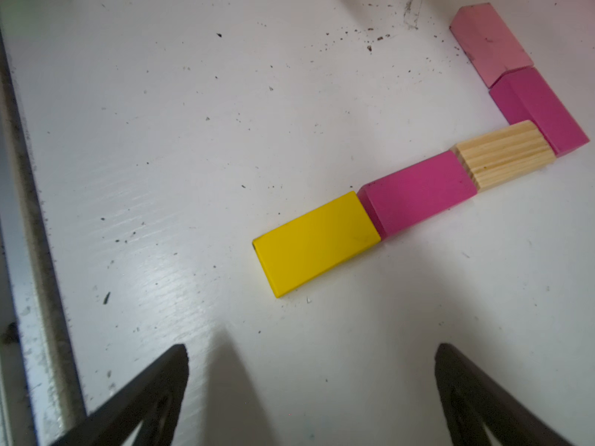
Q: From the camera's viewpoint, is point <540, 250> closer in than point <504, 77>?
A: Yes.
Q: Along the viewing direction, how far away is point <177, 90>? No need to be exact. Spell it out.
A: Sixteen centimetres.
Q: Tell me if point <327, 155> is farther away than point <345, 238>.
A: Yes.
